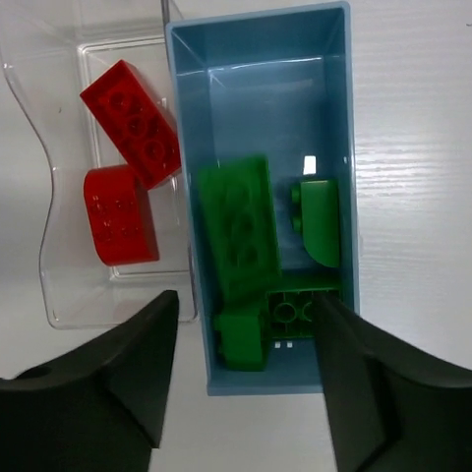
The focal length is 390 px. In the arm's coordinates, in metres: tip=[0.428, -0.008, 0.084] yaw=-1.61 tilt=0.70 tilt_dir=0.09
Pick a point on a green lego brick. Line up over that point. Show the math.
Green lego brick: pixel (235, 189)
Where the gripper would land: (256, 268)
Offset right in the image ~ -0.009 m
Offset up in the image ~ 0.041 m
Image right, in the arm's axes = (cos(yaw), sin(yaw)) = (cos(-1.61), sin(-1.61)) = (-0.039, -0.999)
Image up, in the arm's axes = (-sin(yaw), cos(yaw)) = (0.999, -0.039)
Move = offset right * image right + offset up * image up = -0.009 * (-0.039, -0.999) + 0.041 * (0.999, -0.039) = (0.041, 0.007) m
Target = tip + move = (0.428, -0.008) + (0.041, 0.007) = (0.469, -0.001) m
Length of the move = sqrt(0.041**2 + 0.007**2) = 0.042 m
Lined up before moving (within 0.02 m)? 0.042 >= 0.02, so no
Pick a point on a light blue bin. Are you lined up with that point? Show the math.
Light blue bin: pixel (263, 79)
Where the gripper would land: (256, 268)
Offset right in the image ~ 0.001 m
Offset up in the image ~ 0.102 m
Image right, in the arm's axes = (cos(yaw), sin(yaw)) = (cos(-1.61), sin(-1.61)) = (-0.039, -0.999)
Image up, in the arm's axes = (-sin(yaw), cos(yaw)) = (0.999, -0.039)
Move = offset right * image right + offset up * image up = 0.001 * (-0.039, -0.999) + 0.102 * (0.999, -0.039) = (0.102, -0.005) m
Target = tip + move = (0.428, -0.008) + (0.102, -0.005) = (0.530, -0.013) m
Length of the move = sqrt(0.102**2 + (-0.005)**2) = 0.102 m
Lined up (within 0.02 m)? 0.102 >= 0.02, so no
